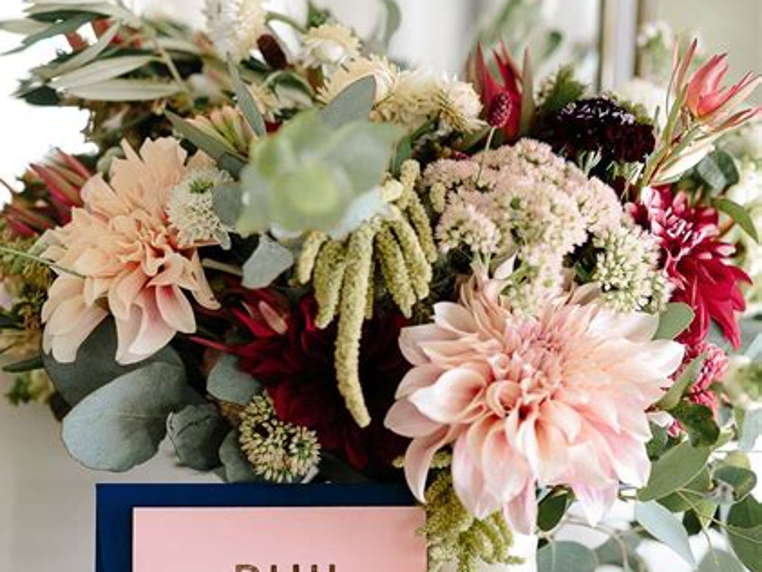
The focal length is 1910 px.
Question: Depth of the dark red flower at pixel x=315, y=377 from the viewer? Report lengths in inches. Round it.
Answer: approx. 37 inches

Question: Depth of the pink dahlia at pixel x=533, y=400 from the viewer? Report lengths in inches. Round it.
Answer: approx. 35 inches

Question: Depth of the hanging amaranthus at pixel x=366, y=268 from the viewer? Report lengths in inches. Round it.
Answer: approx. 35 inches

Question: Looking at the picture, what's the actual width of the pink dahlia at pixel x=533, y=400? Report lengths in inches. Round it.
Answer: approx. 5 inches

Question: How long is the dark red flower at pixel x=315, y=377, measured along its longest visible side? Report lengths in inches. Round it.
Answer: approx. 4 inches

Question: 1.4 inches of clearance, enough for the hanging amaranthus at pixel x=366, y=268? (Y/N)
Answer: N

